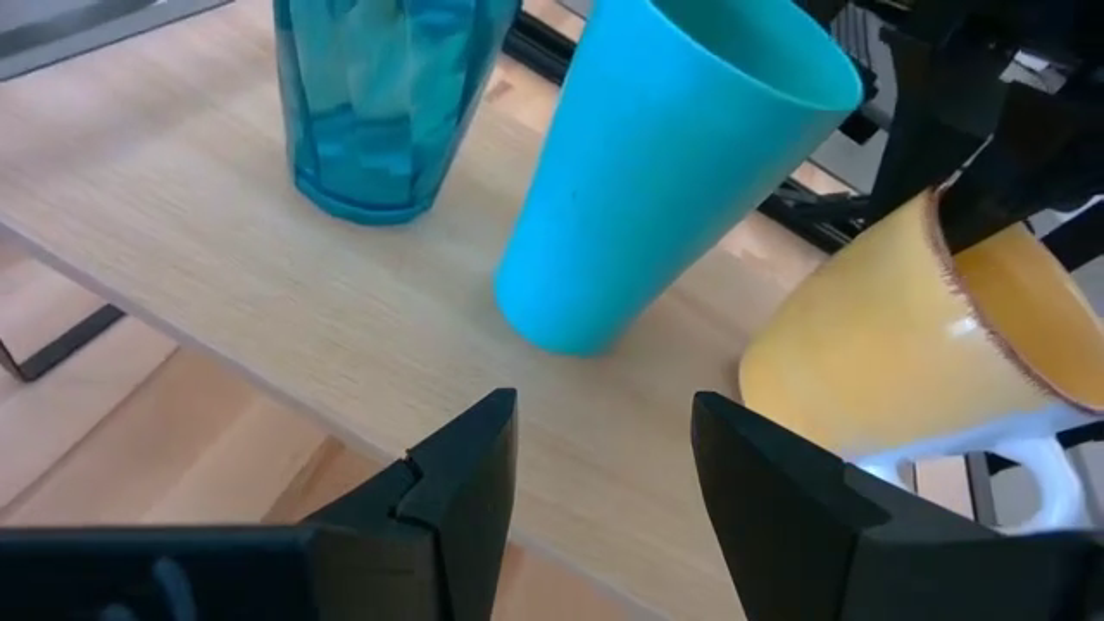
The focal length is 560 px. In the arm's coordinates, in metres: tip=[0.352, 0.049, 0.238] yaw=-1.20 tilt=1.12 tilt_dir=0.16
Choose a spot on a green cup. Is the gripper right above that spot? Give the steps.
Green cup: pixel (675, 164)
Spot straight below the gripper: (475, 558)
Offset right in the picture ~ 0.016 m
Offset up in the picture ~ 0.071 m
Picture right, in the arm's axes = (cos(yaw), sin(yaw)) = (cos(-1.20), sin(-1.20)) = (0.362, -0.932)
Picture up, in the arm's axes = (-sin(yaw), cos(yaw)) = (0.932, 0.362)
Move = offset right * picture right + offset up * picture up = 0.016 * (0.362, -0.932) + 0.071 * (0.932, 0.362) = (0.072, 0.011) m
New position = tip + move = (0.352, 0.049) + (0.072, 0.011) = (0.424, 0.060) m
Length of the move = sqrt(0.072**2 + 0.011**2) = 0.073 m
Lined up (within 0.02 m)? 0.073 >= 0.02, so no
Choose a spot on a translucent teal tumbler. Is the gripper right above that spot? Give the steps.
Translucent teal tumbler: pixel (378, 97)
Spot straight below the gripper: (475, 558)
Offset right in the picture ~ -0.067 m
Offset up in the picture ~ 0.118 m
Picture right, in the arm's axes = (cos(yaw), sin(yaw)) = (cos(-1.20), sin(-1.20)) = (0.362, -0.932)
Picture up, in the arm's axes = (-sin(yaw), cos(yaw)) = (0.932, 0.362)
Move = offset right * picture right + offset up * picture up = -0.067 * (0.362, -0.932) + 0.118 * (0.932, 0.362) = (0.086, 0.105) m
New position = tip + move = (0.352, 0.049) + (0.086, 0.105) = (0.438, 0.154) m
Length of the move = sqrt(0.086**2 + 0.105**2) = 0.136 m
Lined up (within 0.02 m)? 0.136 >= 0.02, so no
